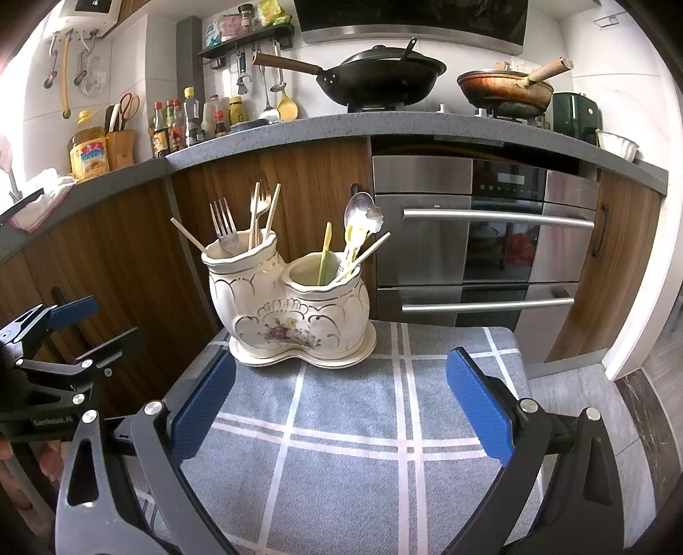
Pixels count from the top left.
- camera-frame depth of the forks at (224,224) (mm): 283
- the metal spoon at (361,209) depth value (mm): 279
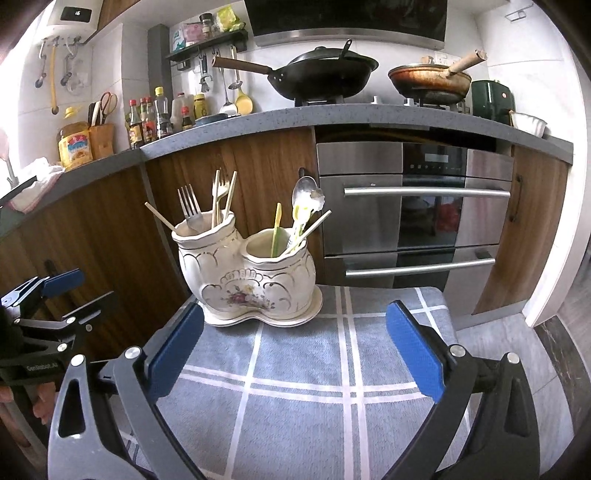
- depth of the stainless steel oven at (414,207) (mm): 508
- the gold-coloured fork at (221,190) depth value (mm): 300
